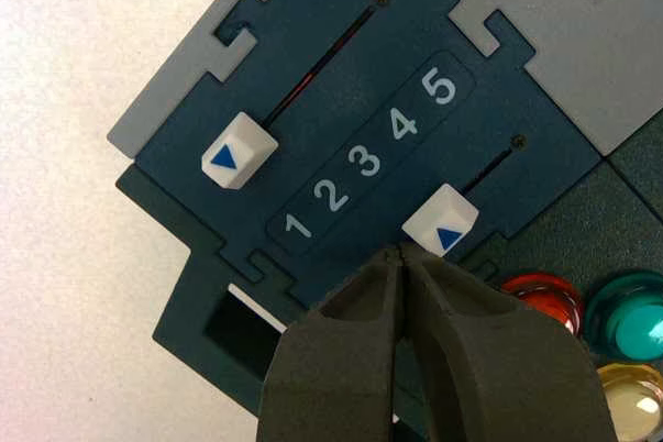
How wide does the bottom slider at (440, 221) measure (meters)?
~0.019 metres
